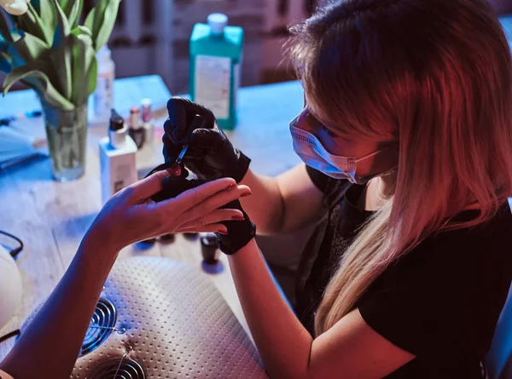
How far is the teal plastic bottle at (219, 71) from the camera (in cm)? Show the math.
Edges: (226, 15), (217, 120)
Physical size ≈ 22.0 cm
Size in pixels = √((226 − 217)² + (120 − 15)²) = 105 px
Focal length ≈ 590 px
Depth = focal length × physical size ÷ size in pixels = 590 × 22.0 ÷ 105 = 123.6 cm
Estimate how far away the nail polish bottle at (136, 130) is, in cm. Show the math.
Edges: (137, 107), (137, 148)
Physical size ≈ 8.3 cm
Size in pixels = 148 − 107 = 41 px
Depth = focal length × physical size ÷ size in pixels = 590 × 8.3 ÷ 41 = 119.4 cm
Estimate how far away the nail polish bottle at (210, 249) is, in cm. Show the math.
Edges: (208, 233), (212, 265)
Physical size ≈ 5.2 cm
Size in pixels = √((212 − 208)² + (265 − 233)²) = 32 px
Depth = focal length × physical size ÷ size in pixels = 590 × 5.2 ÷ 32 = 95.9 cm
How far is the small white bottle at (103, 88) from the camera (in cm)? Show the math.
Edges: (105, 45), (101, 121)
Physical size ≈ 16.1 cm
Size in pixels = √((105 − 101)² + (121 − 45)²) = 76 px
Depth = focal length × physical size ÷ size in pixels = 590 × 16.1 ÷ 76 = 125.0 cm
